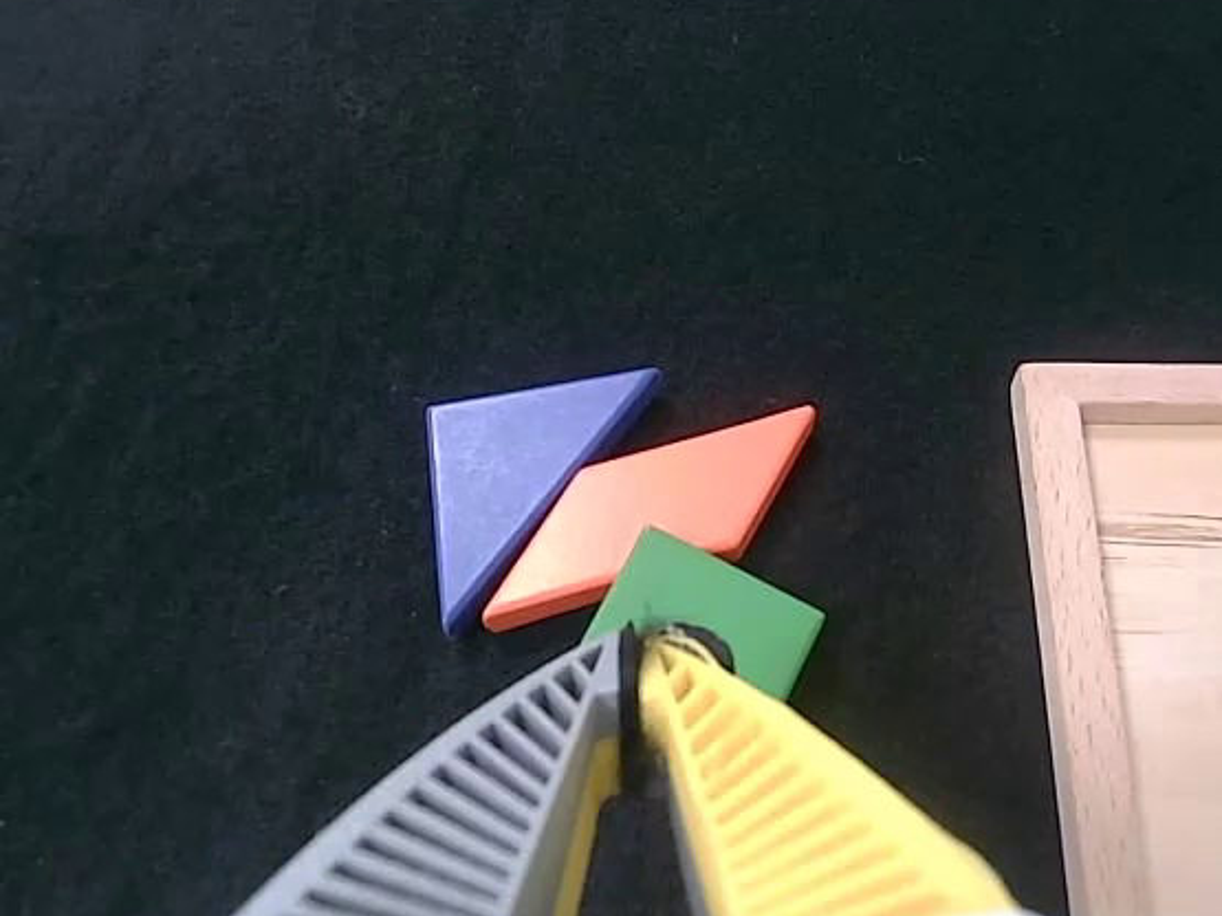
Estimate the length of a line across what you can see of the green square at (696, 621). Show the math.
Physical size: about 3.4 cm
Opposite edges: (617, 582), (798, 672)
Size in pixels = sqrt((798 - 617)^2 + (672 - 582)^2) = 202 px
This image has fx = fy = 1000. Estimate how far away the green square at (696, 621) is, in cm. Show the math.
Depth = focal length * physical size / size in pixels = 1000 * 3.4 / 202 = 16.8 cm
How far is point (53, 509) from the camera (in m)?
0.20
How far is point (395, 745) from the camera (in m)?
0.17
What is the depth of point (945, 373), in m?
0.20
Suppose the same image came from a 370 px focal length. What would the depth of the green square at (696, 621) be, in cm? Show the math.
Depth = focal length * physical size / size in pixels = 370 * 3.4 / 202 = 6.2 cm
